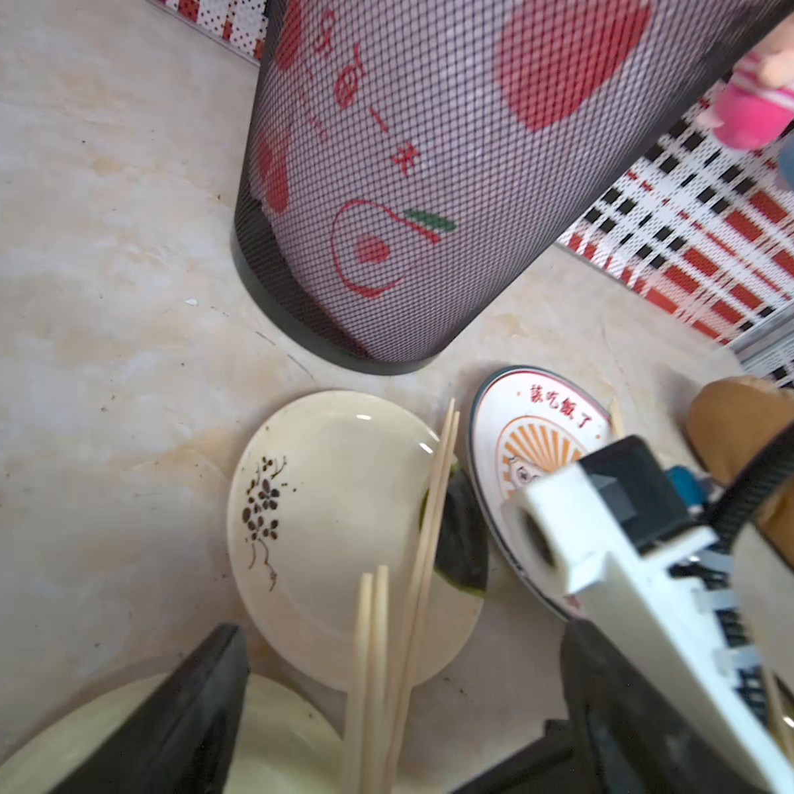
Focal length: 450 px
The distance separating the flower plate seen at x=309, y=523 from the fingertips is 5.9in.
